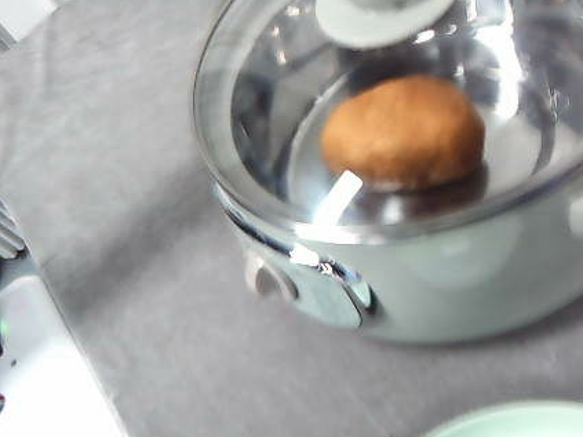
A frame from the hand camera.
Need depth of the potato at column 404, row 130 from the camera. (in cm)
33.9 cm

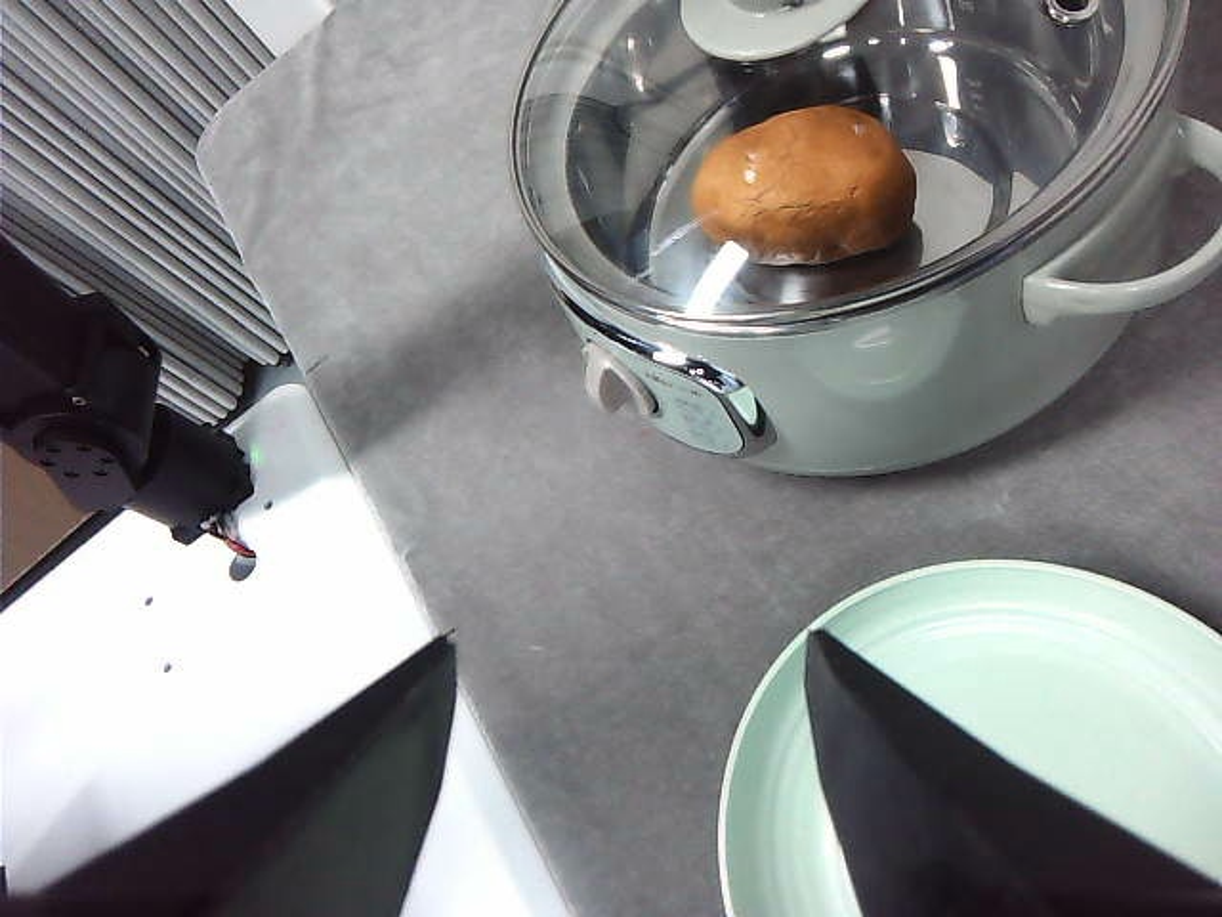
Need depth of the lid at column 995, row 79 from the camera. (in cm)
36.9 cm

